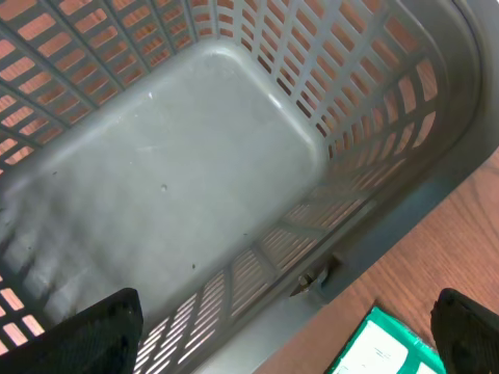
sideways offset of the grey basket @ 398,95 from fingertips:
9.7 cm to the right
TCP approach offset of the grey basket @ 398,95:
22.4 cm
